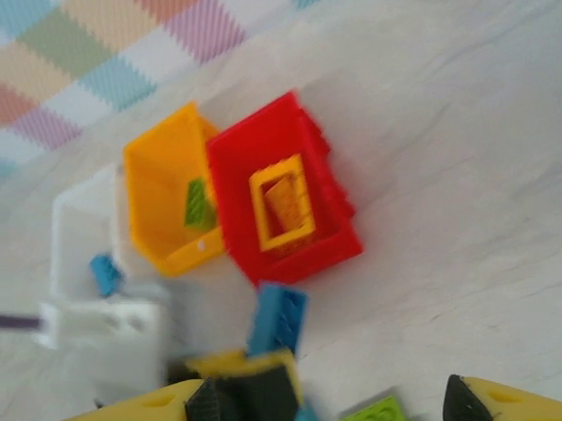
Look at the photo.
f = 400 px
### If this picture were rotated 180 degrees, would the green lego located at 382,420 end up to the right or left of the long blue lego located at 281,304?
left

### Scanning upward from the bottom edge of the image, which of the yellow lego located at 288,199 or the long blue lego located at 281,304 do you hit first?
the long blue lego

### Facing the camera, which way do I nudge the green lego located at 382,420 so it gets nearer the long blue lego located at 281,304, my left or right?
right

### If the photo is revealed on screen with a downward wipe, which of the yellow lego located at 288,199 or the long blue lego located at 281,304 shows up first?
the yellow lego

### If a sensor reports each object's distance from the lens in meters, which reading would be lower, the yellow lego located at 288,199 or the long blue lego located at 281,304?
the long blue lego

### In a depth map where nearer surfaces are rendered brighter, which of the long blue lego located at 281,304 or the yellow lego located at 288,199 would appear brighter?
the long blue lego

